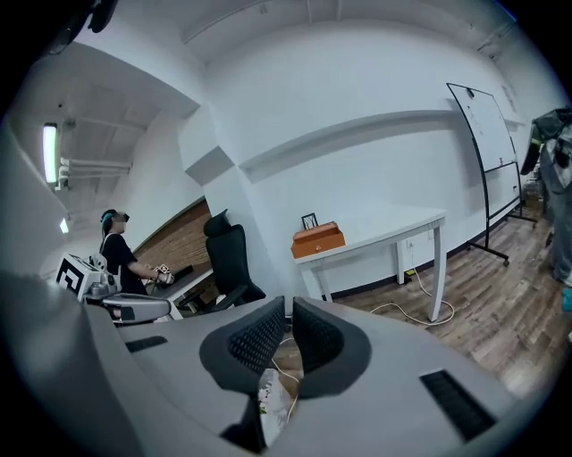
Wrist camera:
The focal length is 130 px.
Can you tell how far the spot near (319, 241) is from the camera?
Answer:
Roughly 60.5 centimeters.
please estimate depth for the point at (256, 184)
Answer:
About 127.7 centimeters from the camera.
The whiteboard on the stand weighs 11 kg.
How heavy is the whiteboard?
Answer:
The whiteboard weighs 11 kg.
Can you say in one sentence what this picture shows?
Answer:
It shows a wide, fisheye view of a white-walled room with a table, a black office chair, a whiteboard and a person standing at the left, seen past a dark gripper.
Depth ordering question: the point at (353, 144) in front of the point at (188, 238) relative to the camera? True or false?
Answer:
True.
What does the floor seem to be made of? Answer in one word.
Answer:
Wood.
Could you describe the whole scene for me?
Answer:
The dark jaws of a gripper are in the foreground of a fisheye view of a bright room with white walls and a wood-look floor. A white table against the wall holds an orange-brown box and a small dark frame, with a black office chair to its left and a whiteboard on a stand to its right. At the far left a person in dark clothes with something strapped around their head is standing, and grey clothing is partly visible at the right edge.
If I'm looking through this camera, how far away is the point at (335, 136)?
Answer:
Its depth is about 104.0 centimeters.
